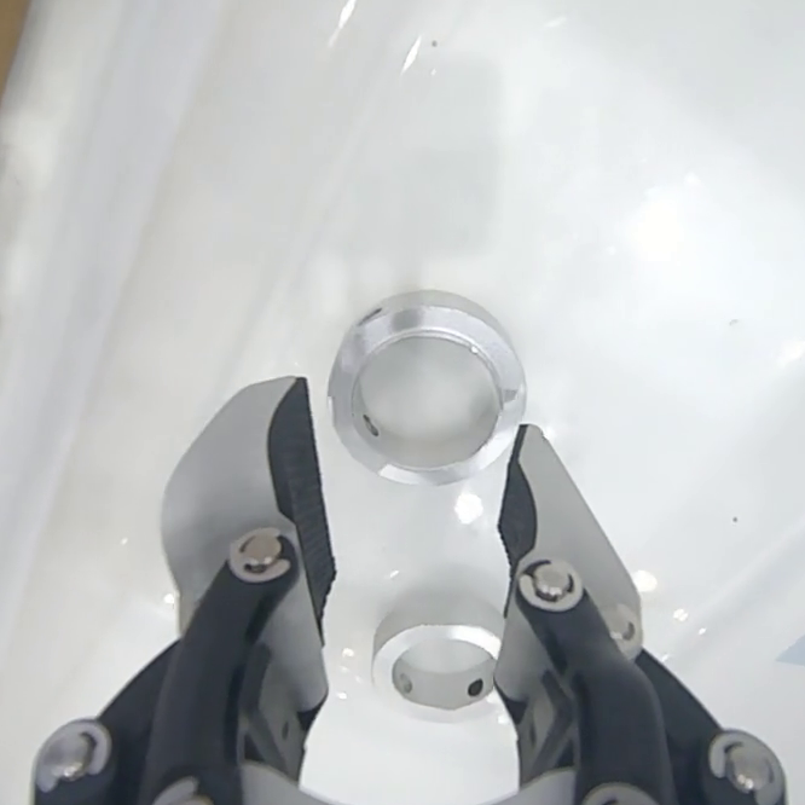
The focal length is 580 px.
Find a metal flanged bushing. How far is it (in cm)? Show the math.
Location: (428, 388)
Endpoints: (329, 387), (525, 387)
Size in pixels = 525 - 329 = 196 px
True size ≈ 5.0 cm
Distance from the camera = focal length × true size / size in pixels = 580 × 5.0 / 196 = 14.8 cm
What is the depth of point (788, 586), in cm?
18.6
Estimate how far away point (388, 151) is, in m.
0.128
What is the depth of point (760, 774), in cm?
7.1
